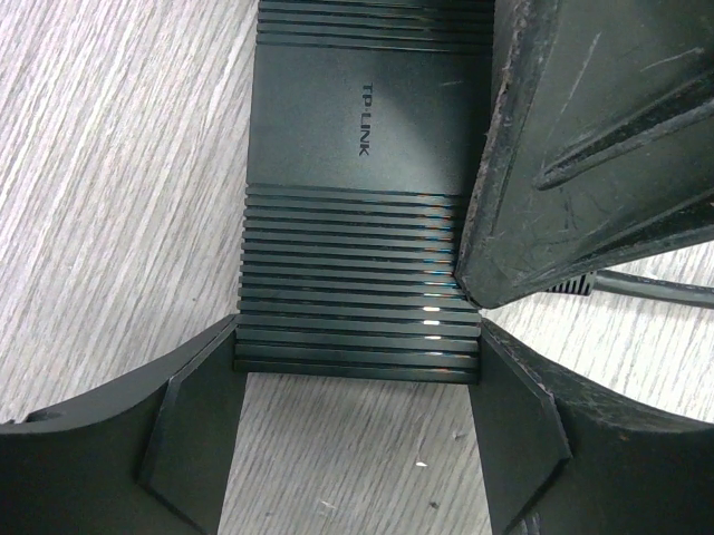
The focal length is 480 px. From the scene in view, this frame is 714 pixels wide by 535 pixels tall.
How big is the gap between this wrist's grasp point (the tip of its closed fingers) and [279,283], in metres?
0.033

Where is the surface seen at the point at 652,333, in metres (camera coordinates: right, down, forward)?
(0.094, 0.021, 0.152)

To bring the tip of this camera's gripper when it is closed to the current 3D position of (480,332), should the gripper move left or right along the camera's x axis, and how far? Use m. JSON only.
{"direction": "right", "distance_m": 0.034}

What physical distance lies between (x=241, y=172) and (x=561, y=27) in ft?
0.348

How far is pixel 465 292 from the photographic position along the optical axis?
0.410 feet

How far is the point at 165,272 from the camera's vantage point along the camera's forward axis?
0.155 meters

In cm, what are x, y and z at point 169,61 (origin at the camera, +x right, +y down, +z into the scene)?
(-6.2, -6.7, 15.8)

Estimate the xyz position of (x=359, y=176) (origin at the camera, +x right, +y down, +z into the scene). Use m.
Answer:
(0.001, -0.024, 0.128)

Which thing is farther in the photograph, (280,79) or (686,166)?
(280,79)

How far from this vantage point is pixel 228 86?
157mm

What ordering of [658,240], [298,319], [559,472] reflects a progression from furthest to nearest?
[298,319]
[658,240]
[559,472]

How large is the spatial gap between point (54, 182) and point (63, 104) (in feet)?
0.085

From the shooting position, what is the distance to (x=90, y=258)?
0.512ft

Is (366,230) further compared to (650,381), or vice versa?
(650,381)

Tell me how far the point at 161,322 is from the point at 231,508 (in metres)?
0.063

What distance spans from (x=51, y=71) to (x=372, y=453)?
0.162 m

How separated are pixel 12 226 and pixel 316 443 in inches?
4.76

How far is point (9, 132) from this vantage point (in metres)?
0.158

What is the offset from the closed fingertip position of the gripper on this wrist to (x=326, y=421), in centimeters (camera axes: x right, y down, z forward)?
(-0.9, 3.0, 0.3)

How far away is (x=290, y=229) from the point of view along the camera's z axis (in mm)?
127

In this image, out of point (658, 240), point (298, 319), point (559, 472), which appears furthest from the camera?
point (298, 319)

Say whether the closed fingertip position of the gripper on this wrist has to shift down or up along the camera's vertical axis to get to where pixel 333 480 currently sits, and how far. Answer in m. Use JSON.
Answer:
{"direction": "down", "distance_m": 0.049}

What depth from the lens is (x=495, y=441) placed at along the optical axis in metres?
0.112

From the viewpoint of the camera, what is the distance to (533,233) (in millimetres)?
104

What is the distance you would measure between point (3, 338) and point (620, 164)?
0.597 feet

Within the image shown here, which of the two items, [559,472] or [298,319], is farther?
[298,319]

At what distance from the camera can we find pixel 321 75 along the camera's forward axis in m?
0.129
